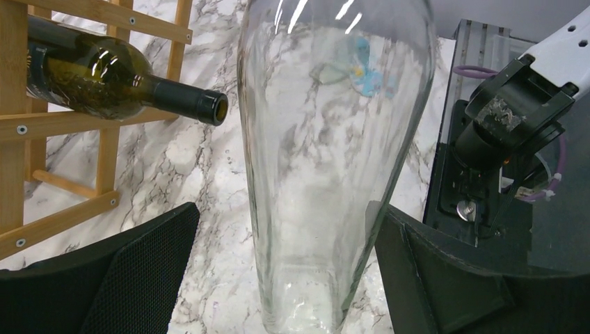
In a horizontally flipped, selfie-style version of this photo, is the bottle at (89, 71) on the left or right?
Answer:
right
If you read the photo like a line of English text, does the bottle at (89, 71) come after or before the middle?
Answer:
before
